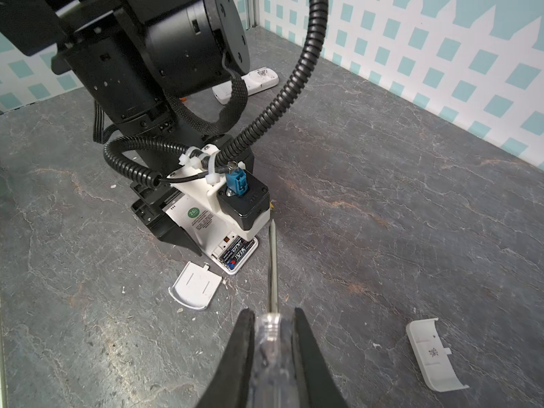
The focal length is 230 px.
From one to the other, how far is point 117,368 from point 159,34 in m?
0.283

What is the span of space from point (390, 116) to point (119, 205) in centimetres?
49.9

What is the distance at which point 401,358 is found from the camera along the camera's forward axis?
9.29 inches

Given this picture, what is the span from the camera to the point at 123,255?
0.981 feet

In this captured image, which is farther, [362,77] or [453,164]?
[362,77]

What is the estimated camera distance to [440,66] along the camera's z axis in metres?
0.435

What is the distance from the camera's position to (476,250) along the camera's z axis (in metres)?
0.295

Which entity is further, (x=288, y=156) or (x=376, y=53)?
(x=376, y=53)

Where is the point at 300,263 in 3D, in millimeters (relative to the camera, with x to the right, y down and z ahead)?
(36, 69, 290)

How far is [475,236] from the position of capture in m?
0.305

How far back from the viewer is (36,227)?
32.3 cm

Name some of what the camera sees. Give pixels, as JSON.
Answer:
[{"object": "clear-handled screwdriver", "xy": [272, 264]}]

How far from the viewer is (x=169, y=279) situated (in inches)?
11.07

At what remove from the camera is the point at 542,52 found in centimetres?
33.2

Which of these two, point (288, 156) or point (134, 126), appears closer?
point (134, 126)

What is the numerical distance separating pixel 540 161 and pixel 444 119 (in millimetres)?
164

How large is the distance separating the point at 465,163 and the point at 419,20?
0.274 meters

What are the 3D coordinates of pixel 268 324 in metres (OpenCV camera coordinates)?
(-0.001, 0.040, 0.084)
